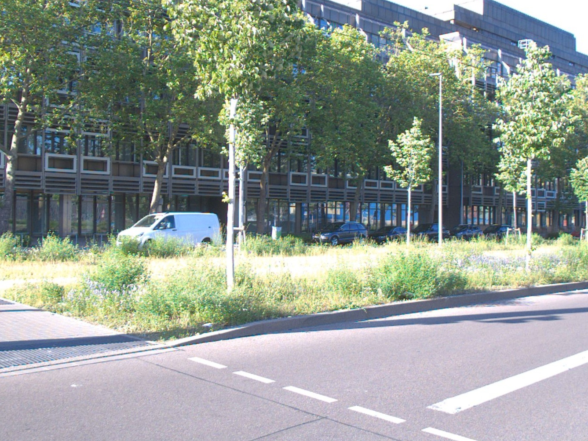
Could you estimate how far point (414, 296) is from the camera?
12031mm

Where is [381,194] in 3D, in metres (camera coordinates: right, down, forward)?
(8.69, -2.49, 71.54)

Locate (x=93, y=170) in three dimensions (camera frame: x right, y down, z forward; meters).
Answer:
(-13.67, -3.26, 47.82)

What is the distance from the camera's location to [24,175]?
44398mm

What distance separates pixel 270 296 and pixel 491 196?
73.4 metres

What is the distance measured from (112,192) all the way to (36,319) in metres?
44.5

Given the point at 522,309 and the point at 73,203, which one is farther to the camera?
the point at 73,203

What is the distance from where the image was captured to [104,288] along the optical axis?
996cm

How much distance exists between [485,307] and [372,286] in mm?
1919

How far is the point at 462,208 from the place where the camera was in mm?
78339

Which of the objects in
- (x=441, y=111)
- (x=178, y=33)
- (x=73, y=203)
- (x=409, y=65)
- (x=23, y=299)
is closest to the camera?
(x=23, y=299)

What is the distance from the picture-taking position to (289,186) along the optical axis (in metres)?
61.3

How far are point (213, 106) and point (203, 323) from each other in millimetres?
31319

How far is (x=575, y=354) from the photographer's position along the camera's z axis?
8.54m

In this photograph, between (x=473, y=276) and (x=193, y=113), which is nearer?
(x=473, y=276)

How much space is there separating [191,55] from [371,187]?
5899cm

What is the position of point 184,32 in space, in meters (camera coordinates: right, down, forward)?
(-1.73, -2.84, 11.15)

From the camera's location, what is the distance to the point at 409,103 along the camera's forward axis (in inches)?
2186

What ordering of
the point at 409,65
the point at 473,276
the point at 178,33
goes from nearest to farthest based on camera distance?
the point at 178,33 < the point at 473,276 < the point at 409,65

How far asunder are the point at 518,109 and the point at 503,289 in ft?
18.6

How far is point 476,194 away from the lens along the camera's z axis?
78465 mm

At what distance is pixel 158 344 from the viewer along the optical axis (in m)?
7.63

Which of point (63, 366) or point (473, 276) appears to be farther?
point (473, 276)
